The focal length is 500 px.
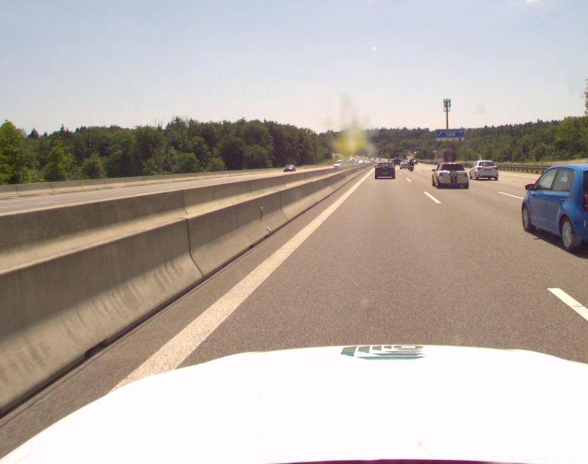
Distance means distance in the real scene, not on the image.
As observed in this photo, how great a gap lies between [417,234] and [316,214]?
5077 millimetres

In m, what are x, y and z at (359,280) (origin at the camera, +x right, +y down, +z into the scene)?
(0.89, 0.60, 6.50)

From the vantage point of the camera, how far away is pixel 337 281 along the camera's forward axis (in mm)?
6522

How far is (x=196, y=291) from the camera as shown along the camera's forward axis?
6.37m

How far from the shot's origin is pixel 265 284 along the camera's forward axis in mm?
6546

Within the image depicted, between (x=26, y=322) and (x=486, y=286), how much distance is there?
4540 mm

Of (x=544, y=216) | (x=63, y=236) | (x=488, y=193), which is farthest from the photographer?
(x=488, y=193)

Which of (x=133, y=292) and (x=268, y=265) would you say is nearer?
(x=133, y=292)

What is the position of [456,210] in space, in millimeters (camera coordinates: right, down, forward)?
(4949, -605, 14568)

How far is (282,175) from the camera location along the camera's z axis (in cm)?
2380

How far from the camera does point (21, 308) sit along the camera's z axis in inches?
156

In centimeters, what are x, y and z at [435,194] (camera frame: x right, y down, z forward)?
(634, -159, 2146)

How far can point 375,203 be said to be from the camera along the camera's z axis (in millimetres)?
18116

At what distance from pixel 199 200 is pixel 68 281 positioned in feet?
30.3

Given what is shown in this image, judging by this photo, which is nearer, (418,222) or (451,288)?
(451,288)

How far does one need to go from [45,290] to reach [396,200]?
620 inches

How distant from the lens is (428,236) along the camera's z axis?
975cm

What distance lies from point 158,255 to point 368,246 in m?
4.19

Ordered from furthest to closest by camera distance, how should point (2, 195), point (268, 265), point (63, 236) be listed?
point (2, 195), point (63, 236), point (268, 265)

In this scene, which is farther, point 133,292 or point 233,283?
point 233,283

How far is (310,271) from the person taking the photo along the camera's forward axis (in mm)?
7239

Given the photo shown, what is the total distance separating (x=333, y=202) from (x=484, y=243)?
10.5 m

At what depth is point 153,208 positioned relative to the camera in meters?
11.1
